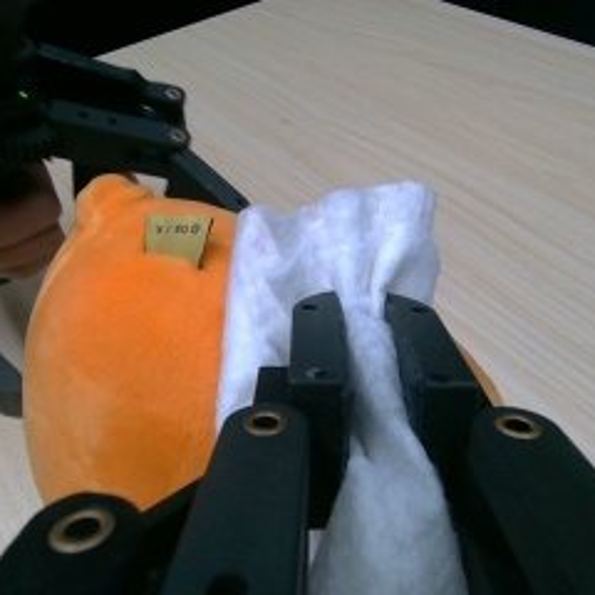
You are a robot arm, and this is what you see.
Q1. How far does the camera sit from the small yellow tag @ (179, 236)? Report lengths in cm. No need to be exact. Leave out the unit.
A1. 12

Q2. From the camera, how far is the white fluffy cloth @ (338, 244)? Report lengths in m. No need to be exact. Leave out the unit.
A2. 0.13

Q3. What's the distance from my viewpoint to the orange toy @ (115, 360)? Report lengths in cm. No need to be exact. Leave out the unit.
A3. 10

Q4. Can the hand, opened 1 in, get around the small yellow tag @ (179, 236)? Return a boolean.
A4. true

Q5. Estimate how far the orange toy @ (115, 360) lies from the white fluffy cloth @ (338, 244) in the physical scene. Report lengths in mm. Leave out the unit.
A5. 56

